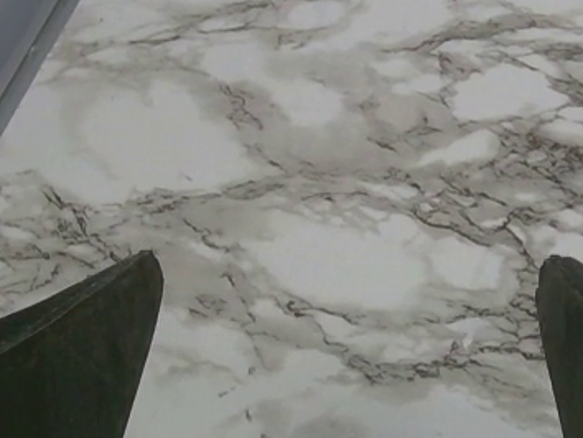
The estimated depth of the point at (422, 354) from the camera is 250 mm.
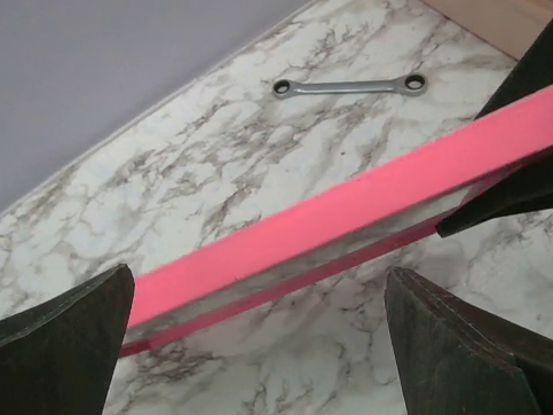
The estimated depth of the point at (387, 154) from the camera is 620 mm.
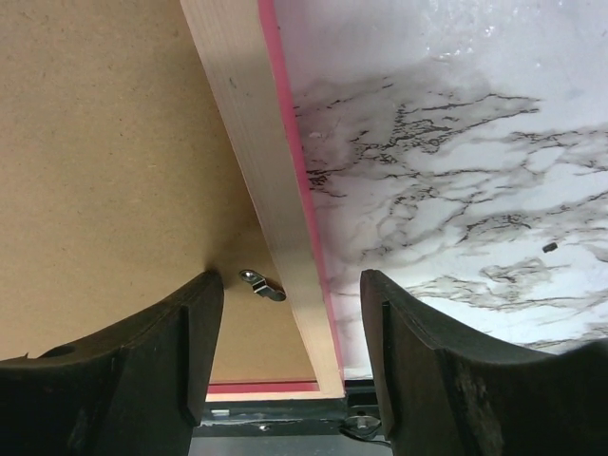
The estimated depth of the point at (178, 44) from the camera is 88 mm.
